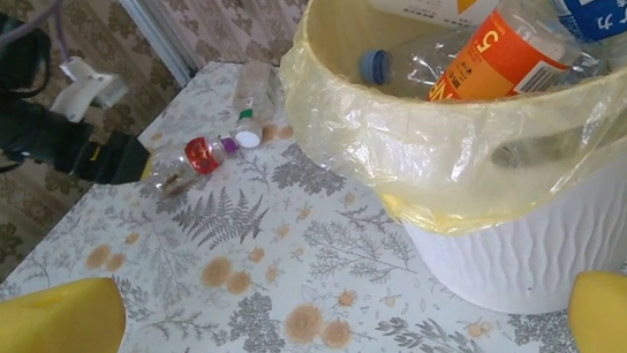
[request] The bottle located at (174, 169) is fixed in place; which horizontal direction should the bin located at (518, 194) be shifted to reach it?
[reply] Left
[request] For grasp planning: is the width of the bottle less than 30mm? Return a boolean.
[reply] False
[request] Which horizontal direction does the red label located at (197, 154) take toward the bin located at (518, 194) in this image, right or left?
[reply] Right
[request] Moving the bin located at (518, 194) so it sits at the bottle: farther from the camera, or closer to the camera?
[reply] Farther
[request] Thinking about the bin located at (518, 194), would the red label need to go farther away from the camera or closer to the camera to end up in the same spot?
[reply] Closer
